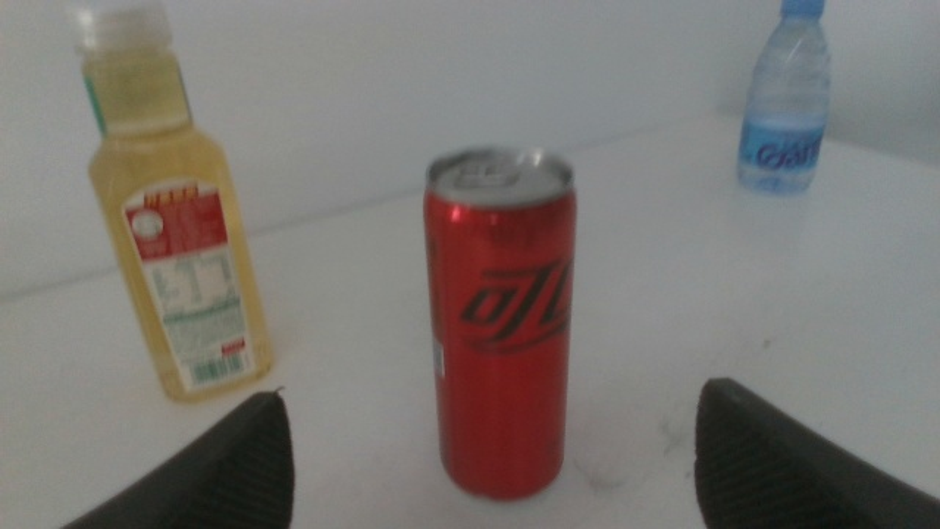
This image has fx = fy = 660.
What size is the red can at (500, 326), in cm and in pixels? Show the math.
Real span: about 14.8 cm
Endpoints: (500, 150), (500, 498)
Span in pixels = 498 - 150 = 348 px
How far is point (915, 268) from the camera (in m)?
0.445
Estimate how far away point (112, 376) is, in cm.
39.3
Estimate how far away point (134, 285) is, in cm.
32.7
